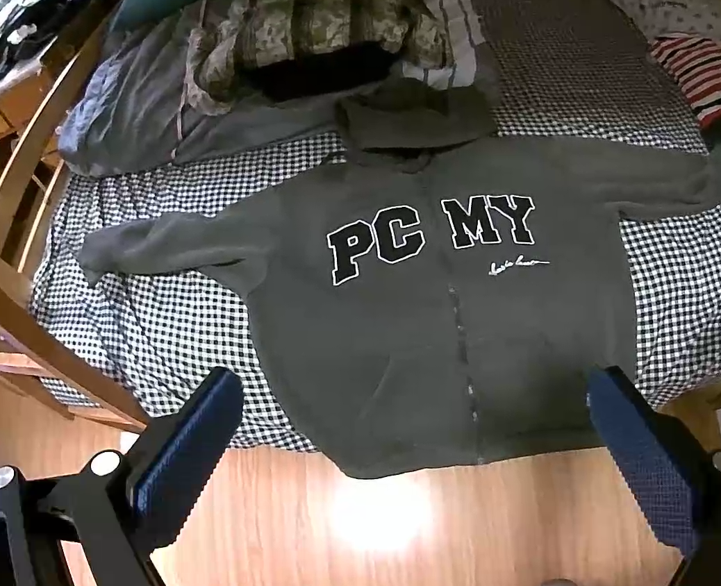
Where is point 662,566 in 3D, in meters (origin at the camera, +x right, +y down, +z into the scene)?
(0.753, 0.760, 0.749)

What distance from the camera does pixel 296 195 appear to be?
776 mm

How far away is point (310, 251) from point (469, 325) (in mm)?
289

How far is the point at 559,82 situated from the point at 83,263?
3.735 ft

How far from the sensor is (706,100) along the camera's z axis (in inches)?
26.77

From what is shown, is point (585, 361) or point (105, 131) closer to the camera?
point (585, 361)

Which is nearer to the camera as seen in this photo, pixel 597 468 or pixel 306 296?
pixel 306 296

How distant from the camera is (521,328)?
2.045 feet

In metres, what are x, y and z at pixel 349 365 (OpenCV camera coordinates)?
(-0.018, 0.112, 0.660)

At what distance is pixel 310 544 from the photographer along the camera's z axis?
97.0 cm

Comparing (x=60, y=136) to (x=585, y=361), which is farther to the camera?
(x=60, y=136)

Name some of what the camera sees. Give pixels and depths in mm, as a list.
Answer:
- camouflage jacket (312, 31): 685 mm
- large grey zip hoodie (418, 324): 651 mm
- floor (368, 558): 936 mm

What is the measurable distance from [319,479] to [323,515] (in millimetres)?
98

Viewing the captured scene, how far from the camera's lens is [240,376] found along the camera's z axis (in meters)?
0.676

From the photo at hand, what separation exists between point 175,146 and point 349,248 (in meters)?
0.473

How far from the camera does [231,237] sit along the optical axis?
29.58 inches

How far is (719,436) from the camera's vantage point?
0.845 metres

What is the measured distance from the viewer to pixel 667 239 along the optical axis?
612 mm
